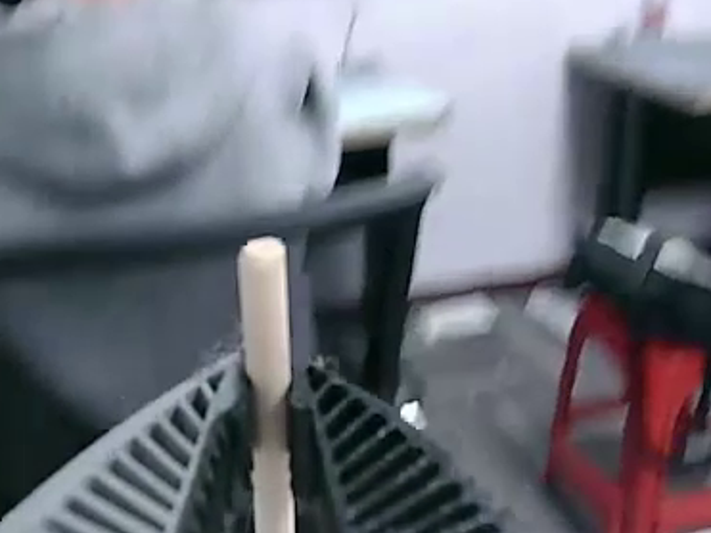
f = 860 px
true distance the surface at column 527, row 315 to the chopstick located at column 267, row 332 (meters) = 2.46
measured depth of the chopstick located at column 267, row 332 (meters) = 0.13
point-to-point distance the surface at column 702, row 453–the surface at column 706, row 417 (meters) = 0.08
